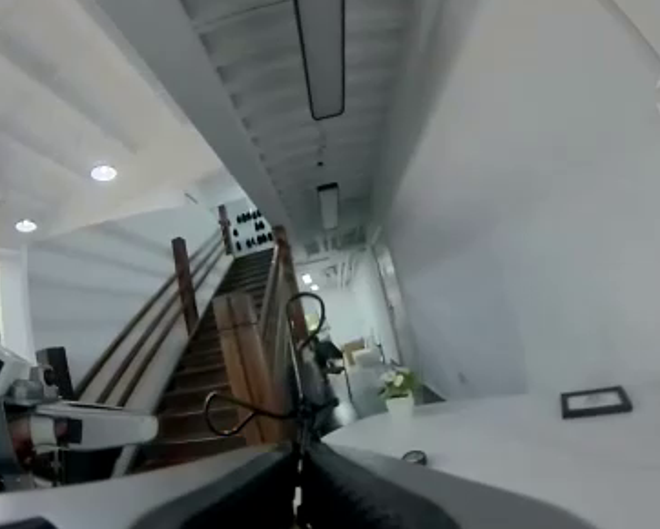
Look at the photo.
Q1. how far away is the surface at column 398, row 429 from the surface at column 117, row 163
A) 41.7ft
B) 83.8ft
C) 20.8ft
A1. C

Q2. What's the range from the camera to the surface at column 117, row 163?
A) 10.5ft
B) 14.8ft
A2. B

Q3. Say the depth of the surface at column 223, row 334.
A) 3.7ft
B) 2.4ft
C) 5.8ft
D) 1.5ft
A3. A

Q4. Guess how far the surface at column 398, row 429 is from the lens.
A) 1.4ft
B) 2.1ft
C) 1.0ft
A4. B

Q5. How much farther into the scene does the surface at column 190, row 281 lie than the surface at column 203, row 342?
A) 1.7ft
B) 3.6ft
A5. A

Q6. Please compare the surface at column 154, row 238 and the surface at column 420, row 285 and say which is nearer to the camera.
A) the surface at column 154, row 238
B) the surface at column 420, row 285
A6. B

